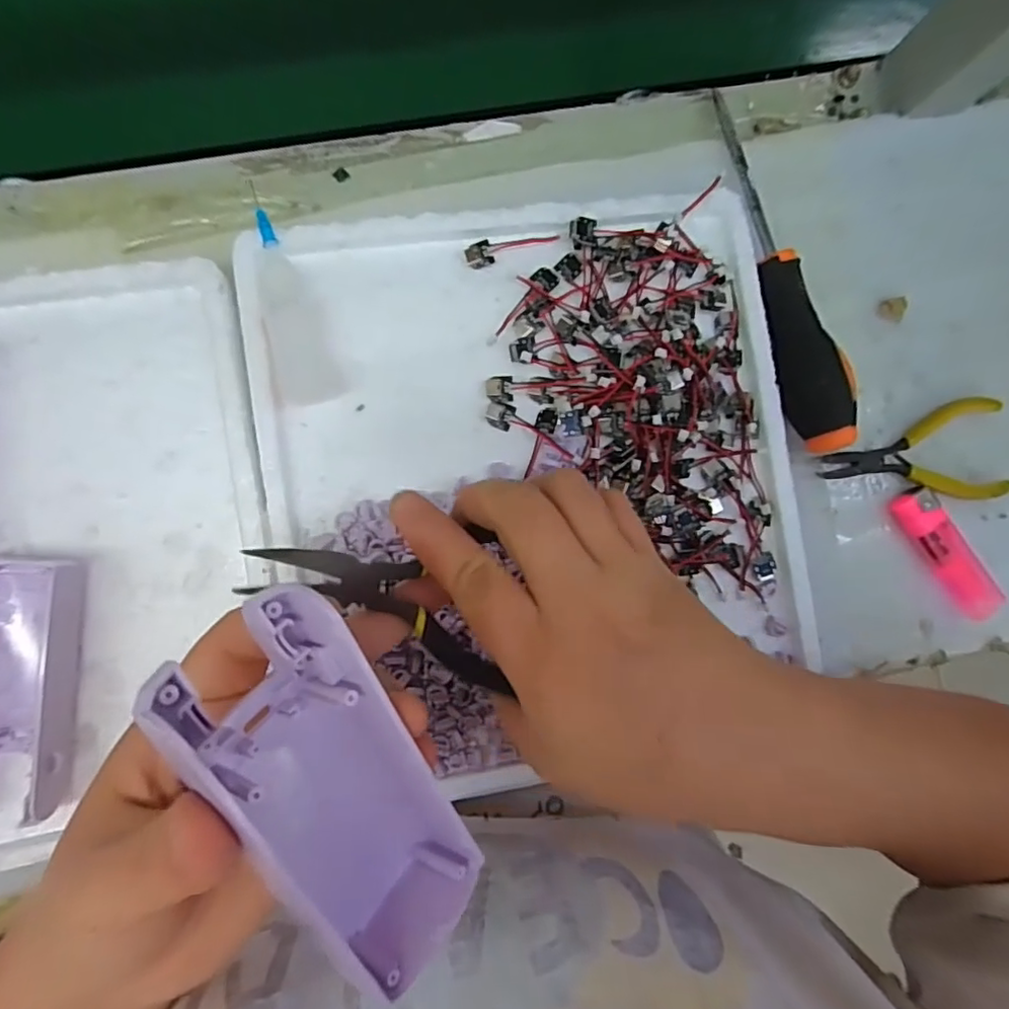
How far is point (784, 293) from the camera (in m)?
0.291
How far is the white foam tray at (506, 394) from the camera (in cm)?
29.8
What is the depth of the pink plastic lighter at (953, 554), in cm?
32.4
